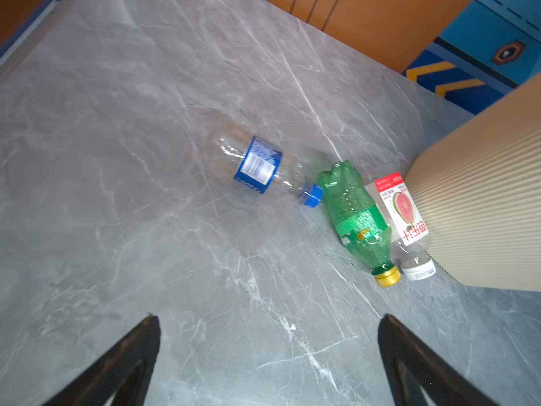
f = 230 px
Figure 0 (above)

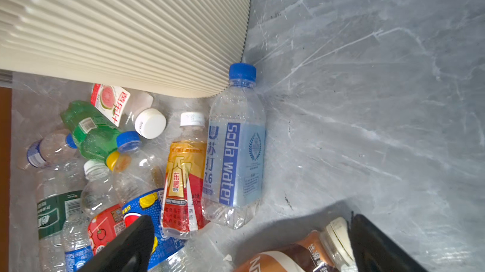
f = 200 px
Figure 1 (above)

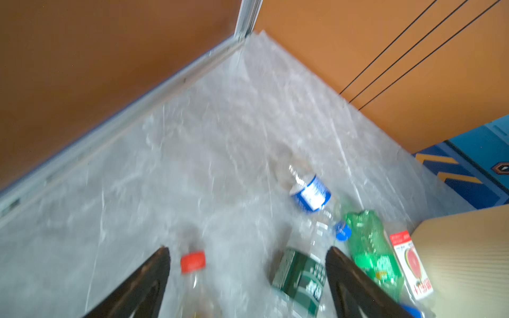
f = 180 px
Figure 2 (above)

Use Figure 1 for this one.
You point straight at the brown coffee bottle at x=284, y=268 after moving 3.2 cm to the right and 11.2 cm down.
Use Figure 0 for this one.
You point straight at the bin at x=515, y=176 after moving 26.1 cm to the right and 0.1 cm up.
